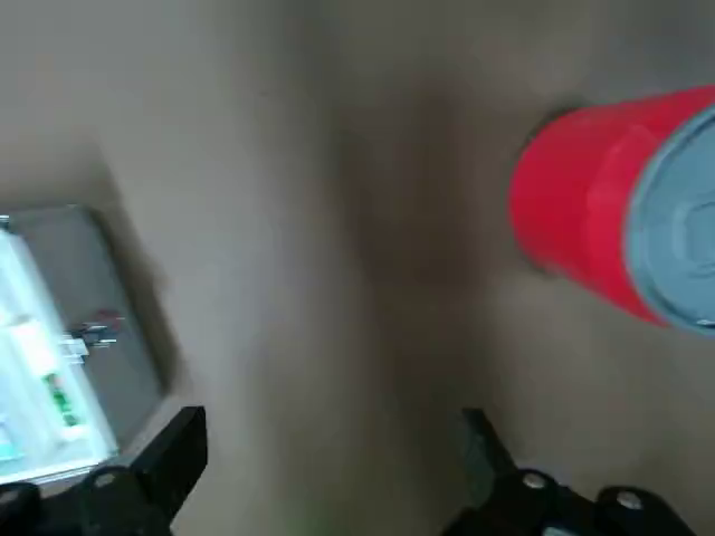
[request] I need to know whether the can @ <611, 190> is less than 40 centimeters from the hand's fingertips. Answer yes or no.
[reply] yes
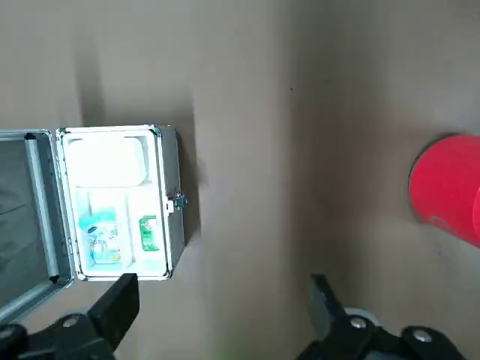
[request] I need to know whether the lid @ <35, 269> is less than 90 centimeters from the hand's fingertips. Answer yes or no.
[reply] yes
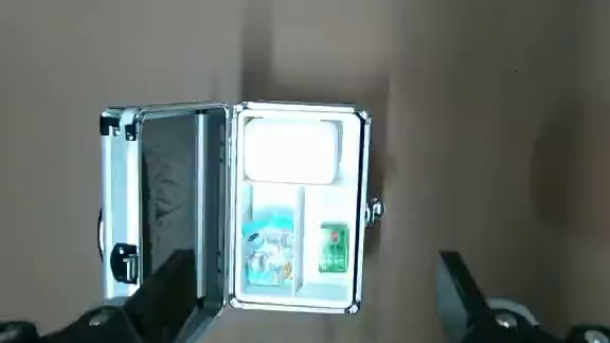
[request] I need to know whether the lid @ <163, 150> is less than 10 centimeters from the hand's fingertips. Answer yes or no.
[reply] no
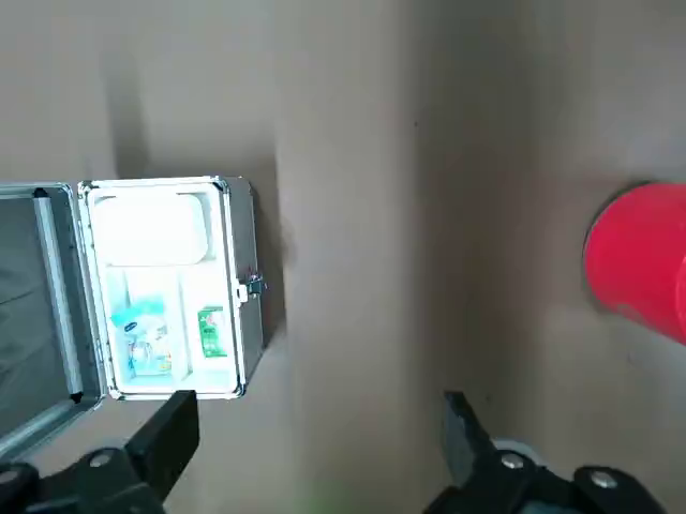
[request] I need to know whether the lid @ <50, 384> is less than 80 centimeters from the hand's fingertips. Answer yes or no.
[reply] yes
